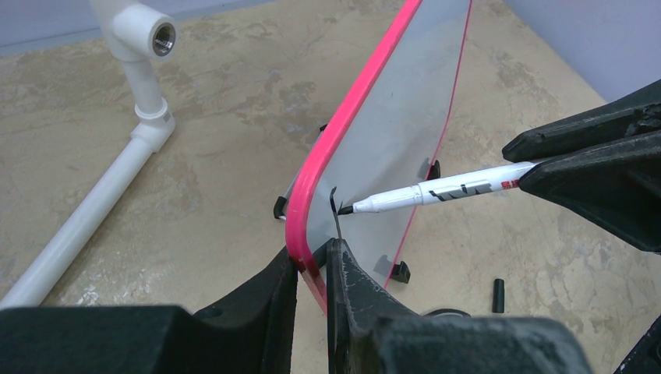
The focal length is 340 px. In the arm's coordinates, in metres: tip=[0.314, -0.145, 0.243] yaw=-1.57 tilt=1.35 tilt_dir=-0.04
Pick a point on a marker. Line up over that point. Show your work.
Marker: pixel (480, 182)
Going straight down, the gripper lands at: (317, 244)
Gap right in the picture ≈ 0.061 m
Gap up in the picture ≈ 0.018 m
Picture right, in the arm's axes = (cos(yaw), sin(yaw)) = (cos(-1.57), sin(-1.57)) = (0.001, -1.000)
Picture up, in the arm's axes = (-sin(yaw), cos(yaw)) = (1.000, 0.001)
Move = gap right · picture right + gap up · picture up = 0.061 · (0.001, -1.000) + 0.018 · (1.000, 0.001) = (0.018, -0.061) m
Goal = tip + move = (0.314, -0.145) + (0.018, -0.061) = (0.332, -0.206) m
Length of the move = √(0.018² + (-0.061)²) = 0.064 m
Lined up already (within 0.02 m)? 0.064 ≥ 0.02, so no
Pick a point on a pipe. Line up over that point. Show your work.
Pipe: pixel (139, 29)
Going straight down, the gripper lands at: (317, 244)
Gap right in the picture ≈ -0.139 m
Gap up in the picture ≈ 0.184 m
Picture right, in the arm's axes = (cos(yaw), sin(yaw)) = (cos(-1.57), sin(-1.57)) = (0.001, -1.000)
Picture up, in the arm's axes = (-sin(yaw), cos(yaw)) = (1.000, 0.001)
Move = gap right · picture right + gap up · picture up = -0.139 · (0.001, -1.000) + 0.184 · (1.000, 0.001) = (0.184, 0.139) m
Goal = tip + move = (0.314, -0.145) + (0.184, 0.139) = (0.498, -0.006) m
Length of the move = √(0.184² + 0.139²) = 0.231 m
Lined up already (within 0.02 m)? 0.231 ≥ 0.02, so no
